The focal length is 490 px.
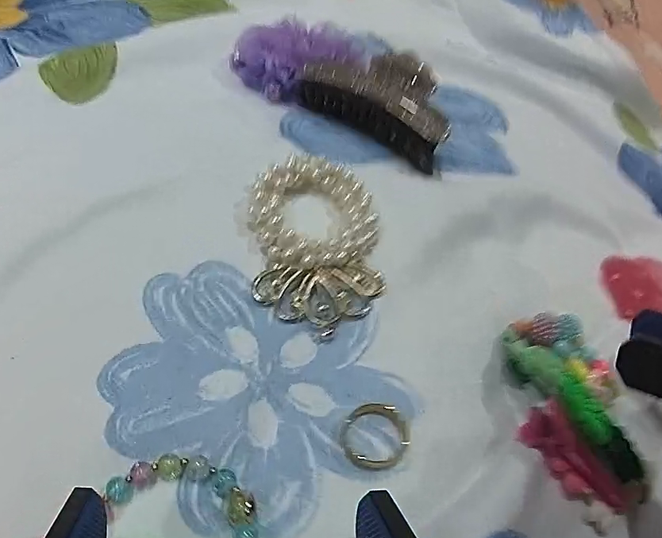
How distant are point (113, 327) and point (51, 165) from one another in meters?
0.100

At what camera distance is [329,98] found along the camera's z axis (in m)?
0.272

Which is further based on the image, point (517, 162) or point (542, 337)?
point (517, 162)

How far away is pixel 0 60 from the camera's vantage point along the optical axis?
0.254 meters

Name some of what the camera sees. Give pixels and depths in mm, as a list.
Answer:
- bedsheet [16,209]: 186 mm

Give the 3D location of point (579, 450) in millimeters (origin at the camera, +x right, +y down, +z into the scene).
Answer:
(98, 61, 161)

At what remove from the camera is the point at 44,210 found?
18.9 cm

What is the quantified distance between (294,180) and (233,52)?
0.134 meters

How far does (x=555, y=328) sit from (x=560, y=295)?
50 mm

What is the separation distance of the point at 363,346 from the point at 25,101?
227mm

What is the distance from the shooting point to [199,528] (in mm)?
129

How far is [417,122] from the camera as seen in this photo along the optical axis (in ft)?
0.824

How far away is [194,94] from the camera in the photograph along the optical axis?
26.5cm

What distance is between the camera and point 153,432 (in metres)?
0.144

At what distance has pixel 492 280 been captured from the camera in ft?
0.735

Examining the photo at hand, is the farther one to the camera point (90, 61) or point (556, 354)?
point (90, 61)

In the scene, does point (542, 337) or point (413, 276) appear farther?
point (413, 276)

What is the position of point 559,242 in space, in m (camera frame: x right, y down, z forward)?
(0.131, -0.020, 0.259)
